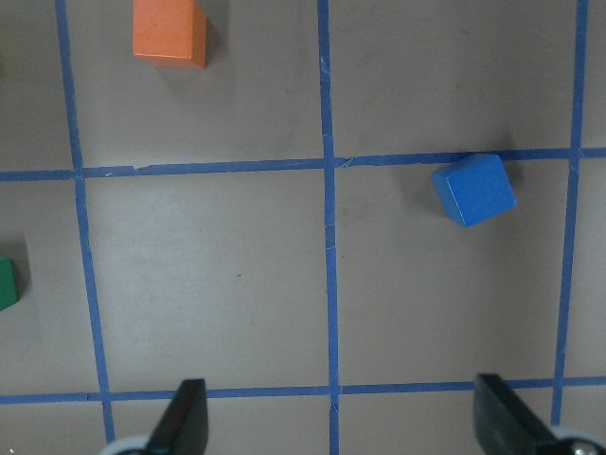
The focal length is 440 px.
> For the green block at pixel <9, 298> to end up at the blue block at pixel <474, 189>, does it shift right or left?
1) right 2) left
1
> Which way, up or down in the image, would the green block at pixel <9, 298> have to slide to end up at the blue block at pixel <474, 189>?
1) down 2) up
2
